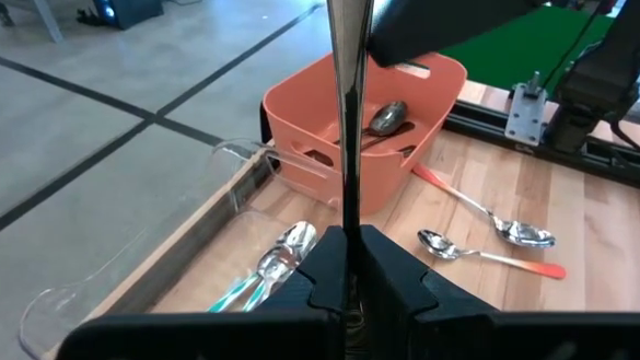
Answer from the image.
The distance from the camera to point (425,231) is 0.413 m.
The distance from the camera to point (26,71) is 2.315 m.
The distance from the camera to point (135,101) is 2.093 m.
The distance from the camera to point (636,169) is 0.507 m.
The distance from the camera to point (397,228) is 0.441 m.
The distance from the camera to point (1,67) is 2.340 m.
